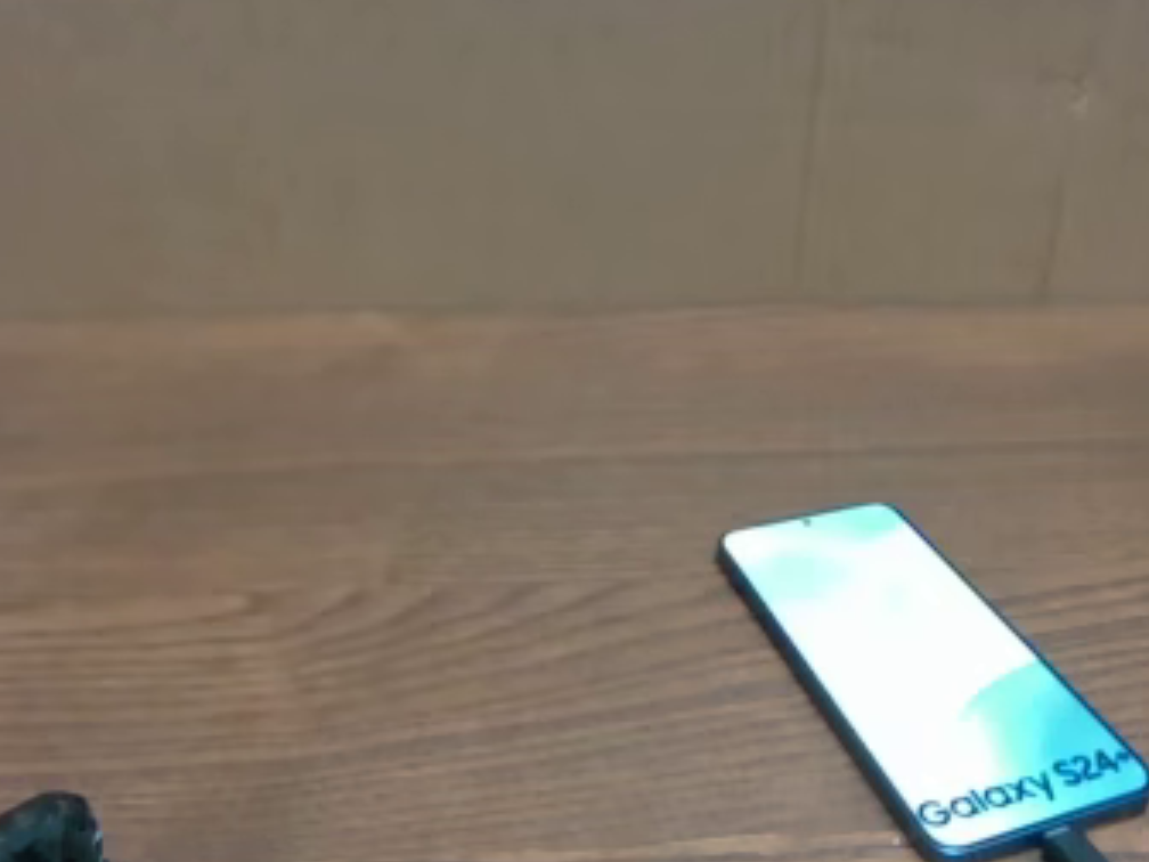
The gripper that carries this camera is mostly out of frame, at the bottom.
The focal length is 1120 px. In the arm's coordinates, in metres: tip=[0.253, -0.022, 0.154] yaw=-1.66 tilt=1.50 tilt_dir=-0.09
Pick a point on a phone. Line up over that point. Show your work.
Phone: pixel (996, 764)
Spot straight below the gripper: below the image
Offset right in the image ~ 0.106 m
Offset up in the image ~ 0.166 m
Image right, in the arm's axes = (cos(yaw), sin(yaw)) = (cos(-1.66), sin(-1.66)) = (-0.089, -0.996)
Image up, in the arm's axes = (-sin(yaw), cos(yaw)) = (0.996, -0.089)
Move = offset right * image right + offset up * image up = 0.106 * (-0.089, -0.996) + 0.166 * (0.996, -0.089) = (0.156, -0.120) m
Target = tip + move = (0.253, -0.022) + (0.156, -0.120) = (0.409, -0.142) m
Length of the move = sqrt(0.156**2 + (-0.120)**2) = 0.197 m
Already lined up (within 0.02 m)? 0.197 >= 0.02, so no
